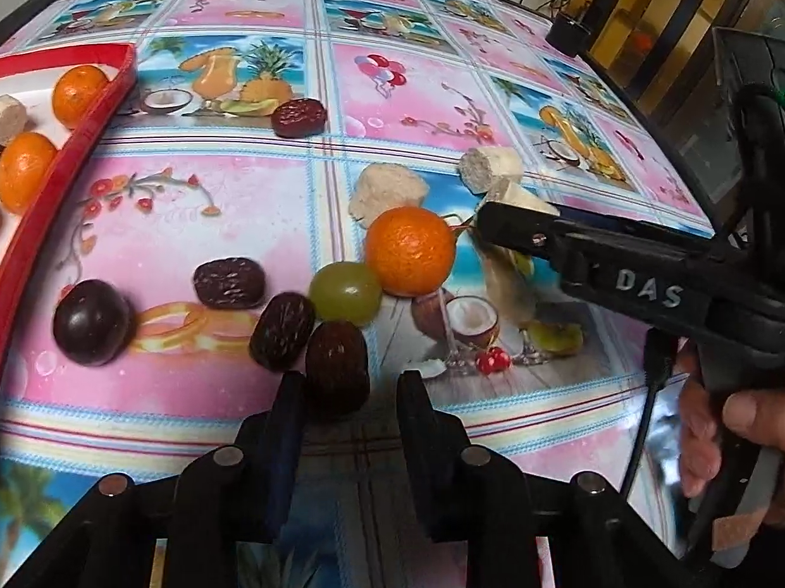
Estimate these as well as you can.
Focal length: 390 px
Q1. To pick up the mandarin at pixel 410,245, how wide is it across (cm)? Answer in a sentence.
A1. A grasp on the mandarin at pixel 410,245 requires a jaw opening of about 3.4cm.

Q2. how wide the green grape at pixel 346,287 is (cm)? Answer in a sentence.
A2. The breadth of the green grape at pixel 346,287 is about 2.5cm.

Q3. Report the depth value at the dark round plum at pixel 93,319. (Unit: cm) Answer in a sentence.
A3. The z-distance from the camera to the dark round plum at pixel 93,319 is 10.3cm.

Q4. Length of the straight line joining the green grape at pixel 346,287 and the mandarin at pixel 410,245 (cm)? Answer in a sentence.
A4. The distance separating the green grape at pixel 346,287 and the mandarin at pixel 410,245 is roughly 2.7cm.

